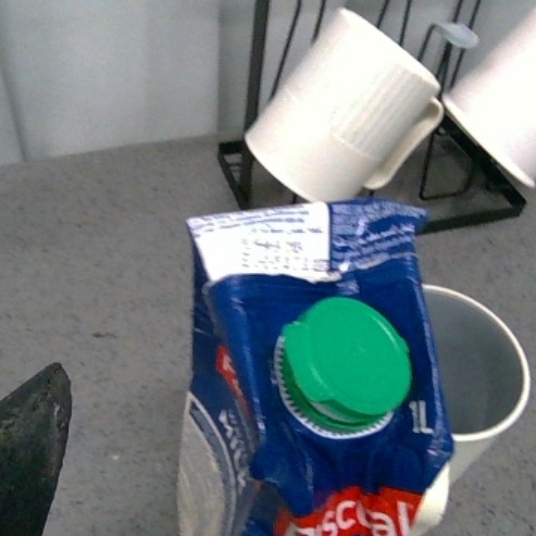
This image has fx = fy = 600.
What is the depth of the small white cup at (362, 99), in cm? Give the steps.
Actual span ≈ 10.0 cm
Opposite edges: (291, 191), (402, 48)
Span in pixels = √((402 − 291)² + (191 − 48)²) = 181 px
Distance = focal length × actual span ÷ span in pixels = 600 × 10.0 ÷ 181 = 33.1 cm
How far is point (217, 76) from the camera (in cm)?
50.3
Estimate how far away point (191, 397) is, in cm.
22.4
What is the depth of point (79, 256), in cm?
41.2
